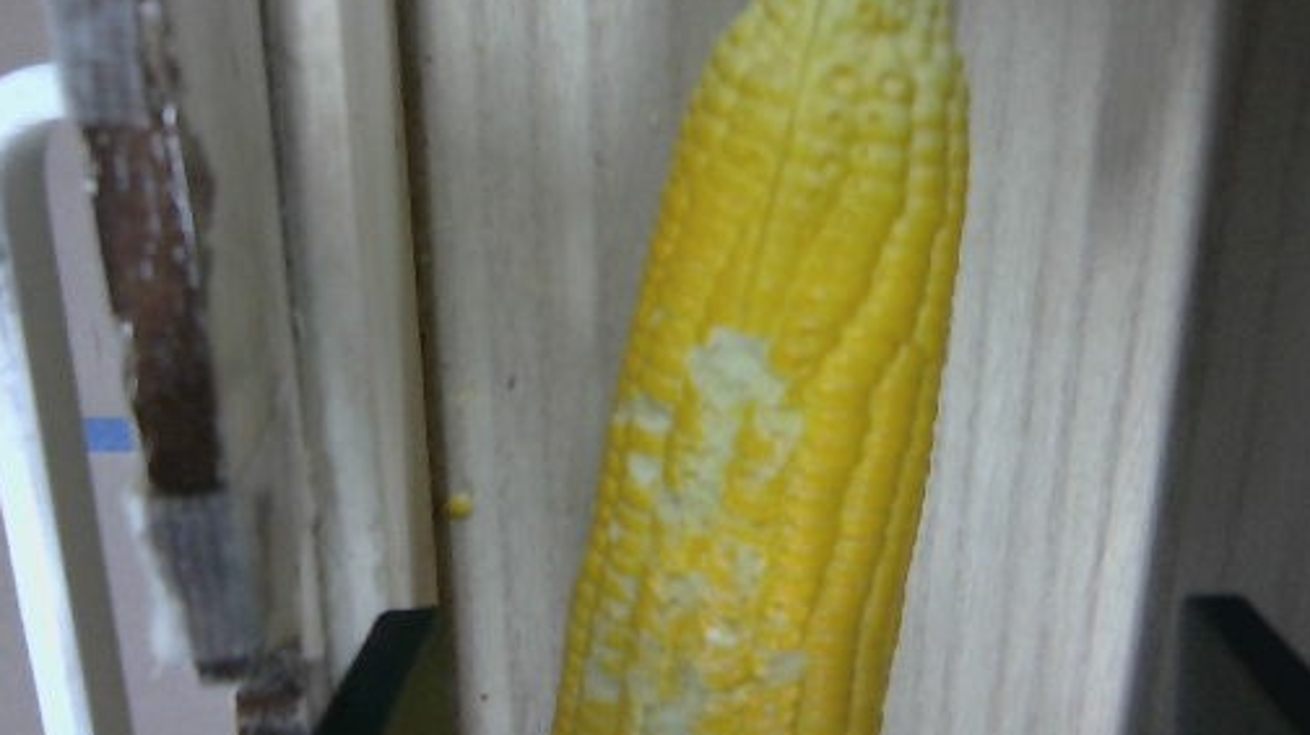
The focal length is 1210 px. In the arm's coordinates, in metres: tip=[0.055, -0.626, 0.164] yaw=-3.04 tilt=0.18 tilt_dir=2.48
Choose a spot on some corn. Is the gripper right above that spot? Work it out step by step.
Corn: at (739, 593)
Going straight down, the gripper lands at: (795, 609)
Gap right in the picture ≈ -0.008 m
Gap up in the picture ≈ 0.002 m
Picture right, in the arm's axes = (cos(yaw), sin(yaw)) = (cos(-3.04), sin(-3.04)) = (-0.995, -0.101)
Picture up, in the arm's axes = (-sin(yaw), cos(yaw)) = (0.101, -0.995)
Move = gap right × picture right + gap up × picture up = -0.008 × (-0.995, -0.101) + 0.002 × (0.101, -0.995) = (0.008, -0.001) m
New position = tip + move = (0.055, -0.626) + (0.008, -0.001) = (0.063, -0.627) m
Length of the move = √(0.008² + (-0.001)²) = 0.008 m
Lined up (within 0.02 m)? 0.008 < 0.02, so yes
